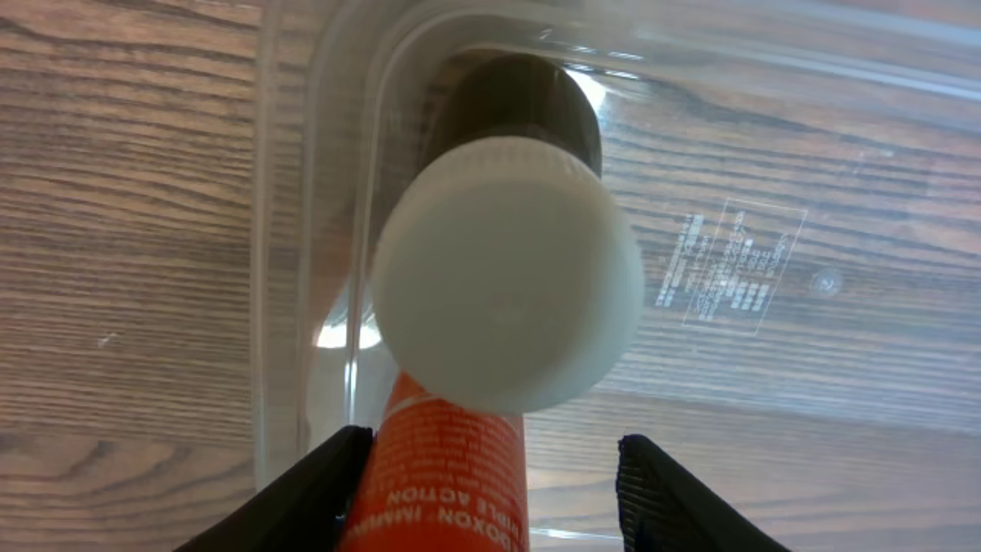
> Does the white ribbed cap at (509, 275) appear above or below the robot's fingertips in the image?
above
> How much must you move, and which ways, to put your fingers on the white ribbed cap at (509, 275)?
right: 0.3 cm; up: 4.9 cm; back: 2.4 cm
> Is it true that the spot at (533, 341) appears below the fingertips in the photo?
no
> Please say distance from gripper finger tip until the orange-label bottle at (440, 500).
2.7 cm
